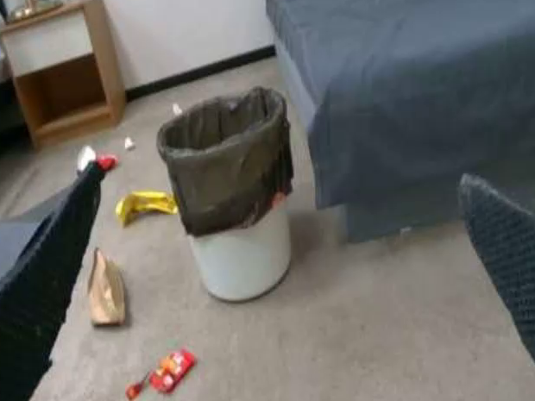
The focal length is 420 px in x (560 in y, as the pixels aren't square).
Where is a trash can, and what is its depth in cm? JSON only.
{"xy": [224, 152], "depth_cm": 69.2}
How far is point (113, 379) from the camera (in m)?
0.75
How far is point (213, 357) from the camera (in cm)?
72.8
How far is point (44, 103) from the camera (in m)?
1.95
